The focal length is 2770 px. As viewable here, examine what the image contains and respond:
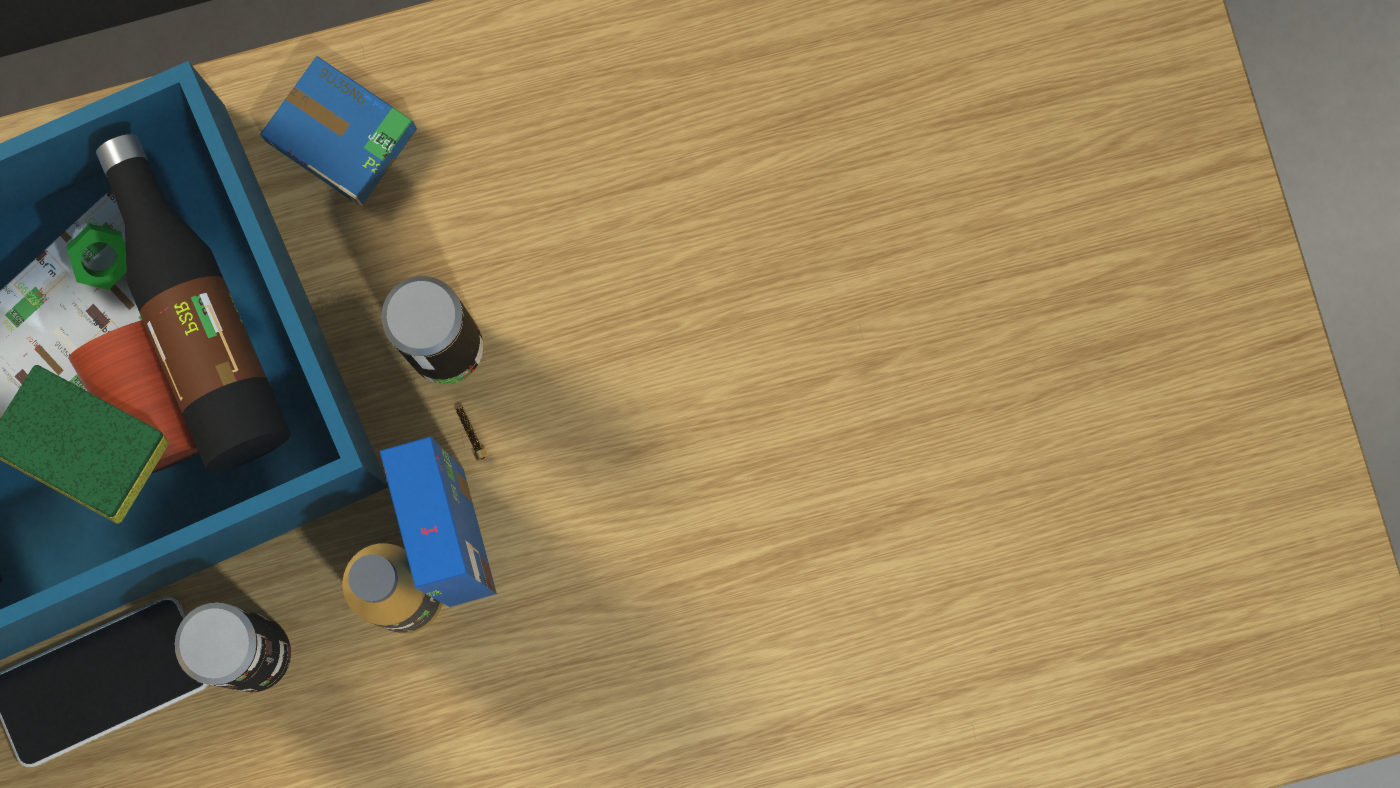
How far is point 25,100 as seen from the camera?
8.735 ft

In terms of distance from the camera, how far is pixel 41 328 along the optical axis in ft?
6.33

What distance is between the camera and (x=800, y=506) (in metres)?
1.92

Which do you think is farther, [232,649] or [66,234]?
[66,234]

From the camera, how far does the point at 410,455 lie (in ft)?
5.75

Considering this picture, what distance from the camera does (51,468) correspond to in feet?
5.99

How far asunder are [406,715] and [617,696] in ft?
0.48

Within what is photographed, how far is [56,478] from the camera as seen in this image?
182.3 cm

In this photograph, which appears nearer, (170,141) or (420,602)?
(420,602)

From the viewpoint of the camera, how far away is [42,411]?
1.83 meters

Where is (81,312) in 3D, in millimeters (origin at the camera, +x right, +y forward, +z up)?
(-430, 1930, 57)

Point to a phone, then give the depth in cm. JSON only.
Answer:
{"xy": [94, 683], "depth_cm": 191.0}

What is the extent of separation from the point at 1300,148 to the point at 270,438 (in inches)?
46.78

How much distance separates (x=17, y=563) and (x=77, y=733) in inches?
4.99

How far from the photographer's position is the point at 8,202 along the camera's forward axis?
1.94 m

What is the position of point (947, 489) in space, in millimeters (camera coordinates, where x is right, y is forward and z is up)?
(171, 1918, -66)

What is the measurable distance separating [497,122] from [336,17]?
0.75 metres
